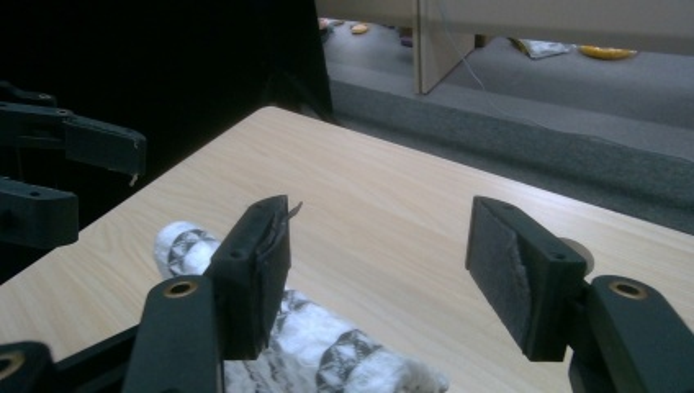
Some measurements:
Operator: Which of the spot at pixel x=264, y=33 or the cloth at x=316, y=344 is the shorter distance from the camera?
Robot: the cloth at x=316, y=344
Operator: What's nearer the camera in this picture, the spot at pixel x=462, y=45 or the spot at pixel x=406, y=169?
Robot: the spot at pixel x=406, y=169
Operator: Which is closer: the spot at pixel x=575, y=320, the spot at pixel x=275, y=61?
Robot: the spot at pixel x=575, y=320
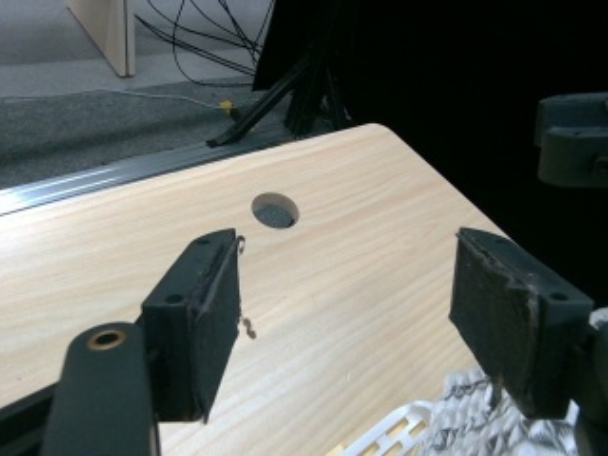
Operator: Which of the small white rack at x=388, y=432 or the spot at pixel x=382, y=247 is the shorter distance from the camera?
Robot: the small white rack at x=388, y=432
Operator: What's nearer the camera in this picture, the spot at pixel x=506, y=196 or the spot at pixel x=12, y=114?
Robot: the spot at pixel x=506, y=196
Operator: Which is closer: the spot at pixel x=287, y=132, the spot at pixel x=392, y=78?
Robot: the spot at pixel x=392, y=78
